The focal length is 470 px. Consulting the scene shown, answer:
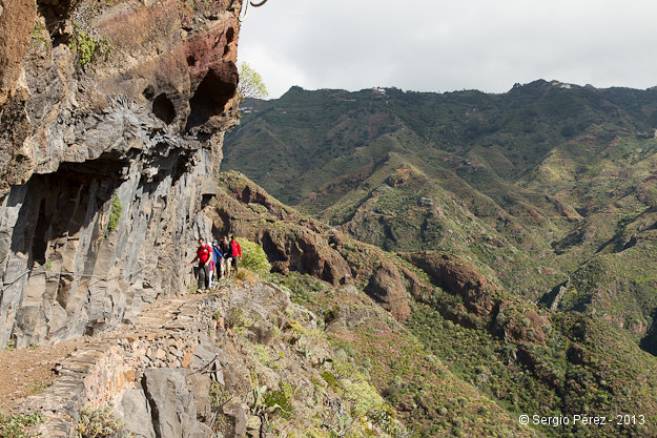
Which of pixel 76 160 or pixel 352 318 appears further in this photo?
pixel 352 318

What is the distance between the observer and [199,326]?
37.2 ft

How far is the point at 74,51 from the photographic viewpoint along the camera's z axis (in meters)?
7.95

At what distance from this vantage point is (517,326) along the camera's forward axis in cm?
4556

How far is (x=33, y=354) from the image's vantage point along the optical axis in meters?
7.55

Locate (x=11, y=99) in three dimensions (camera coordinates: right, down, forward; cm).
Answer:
(-361, -136, 538)

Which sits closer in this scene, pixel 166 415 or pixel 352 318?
pixel 166 415

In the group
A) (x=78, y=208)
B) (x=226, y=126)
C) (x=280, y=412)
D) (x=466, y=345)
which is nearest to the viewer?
(x=78, y=208)

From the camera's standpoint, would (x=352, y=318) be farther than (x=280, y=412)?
Yes

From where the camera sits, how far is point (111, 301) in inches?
413

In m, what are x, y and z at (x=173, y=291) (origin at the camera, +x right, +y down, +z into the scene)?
(-5.31, 2.49, 16.23)

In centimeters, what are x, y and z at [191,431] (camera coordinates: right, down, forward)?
(-237, 368, 820)

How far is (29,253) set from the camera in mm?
8398

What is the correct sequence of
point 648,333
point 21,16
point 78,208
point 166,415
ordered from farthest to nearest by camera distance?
point 648,333 > point 78,208 > point 166,415 > point 21,16

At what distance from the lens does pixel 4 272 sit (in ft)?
24.7

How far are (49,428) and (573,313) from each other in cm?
5388

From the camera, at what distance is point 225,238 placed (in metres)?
19.8

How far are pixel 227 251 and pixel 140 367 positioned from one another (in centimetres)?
1088

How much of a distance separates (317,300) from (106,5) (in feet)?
122

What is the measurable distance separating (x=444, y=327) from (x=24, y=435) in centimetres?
4770

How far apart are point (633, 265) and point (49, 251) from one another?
254 feet

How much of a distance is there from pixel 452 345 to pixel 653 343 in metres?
31.1

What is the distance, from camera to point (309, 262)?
52.8 m
